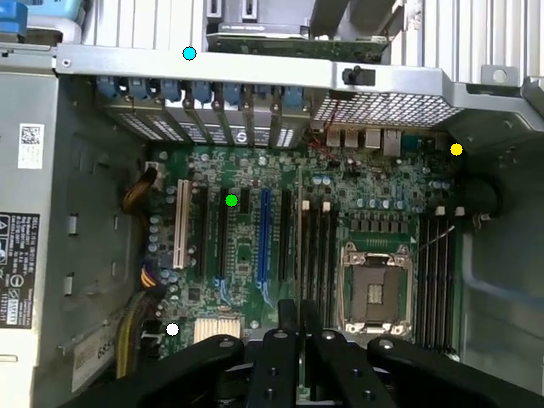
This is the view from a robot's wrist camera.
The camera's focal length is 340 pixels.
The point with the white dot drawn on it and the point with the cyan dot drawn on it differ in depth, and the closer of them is the point with the cyan dot drawn on it.
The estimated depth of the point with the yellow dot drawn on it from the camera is 349 millimetres.
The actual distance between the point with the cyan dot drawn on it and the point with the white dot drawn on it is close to 257 millimetres.
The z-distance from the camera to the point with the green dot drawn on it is 338 millimetres.
